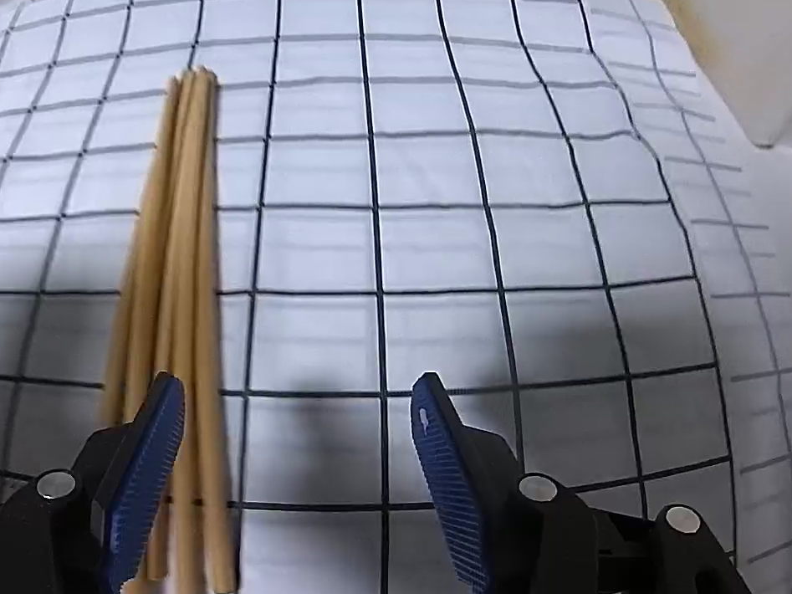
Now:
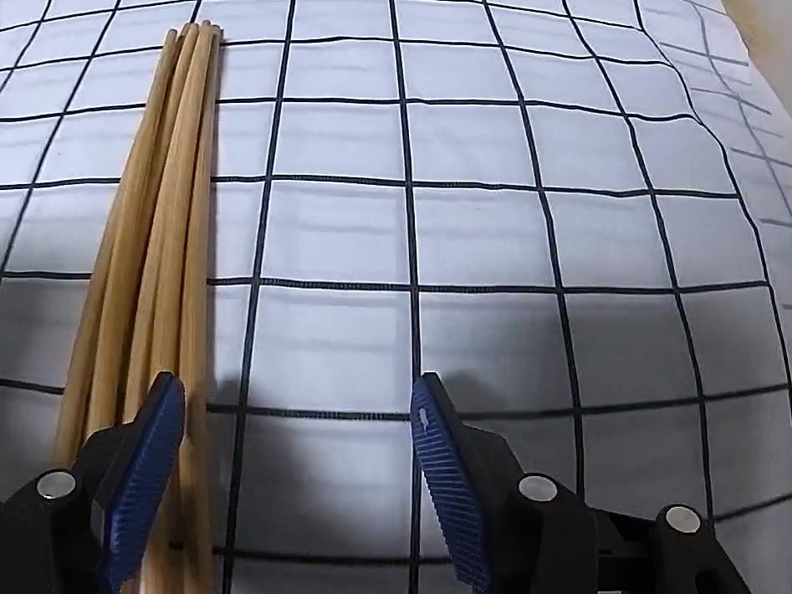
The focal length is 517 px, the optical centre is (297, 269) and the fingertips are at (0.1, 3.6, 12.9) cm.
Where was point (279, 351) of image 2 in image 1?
[274, 347]
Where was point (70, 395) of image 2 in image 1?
[109, 388]
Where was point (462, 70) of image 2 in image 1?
[423, 104]
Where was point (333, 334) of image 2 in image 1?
[317, 332]
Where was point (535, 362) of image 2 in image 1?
[483, 349]
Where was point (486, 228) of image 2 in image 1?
[442, 242]
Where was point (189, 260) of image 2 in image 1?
[199, 277]
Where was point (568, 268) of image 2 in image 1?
[510, 273]
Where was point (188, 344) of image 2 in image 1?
[202, 343]
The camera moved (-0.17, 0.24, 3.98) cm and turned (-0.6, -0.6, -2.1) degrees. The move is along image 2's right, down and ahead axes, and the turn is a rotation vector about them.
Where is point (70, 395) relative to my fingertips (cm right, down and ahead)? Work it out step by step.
Same point in image 1: (109, 388)
Lens distortion: too large to triangulate
Depth by eye ~ 13.6 cm
Right of the camera ~ -6.5 cm
Down from the camera ~ 3.6 cm
Offset = (right, down, depth) - fingertips = (-6.5, 3.6, 13.6) - (0.1, 3.6, 12.9) = (-6.6, 0.0, 0.7) cm
Is that point where the fingertips would close? no
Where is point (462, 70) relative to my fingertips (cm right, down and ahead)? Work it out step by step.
Same point in image 1: (423, 104)
Lens distortion: too large to triangulate
Depth by eye ~ 19.4 cm
Right of the camera ~ 6.8 cm
Down from the camera ~ -8.2 cm
Offset = (right, down, depth) - fingertips = (6.8, -8.2, 19.4) - (0.1, 3.6, 12.9) = (6.7, -11.8, 6.5) cm
Is that point where the fingertips would close? no
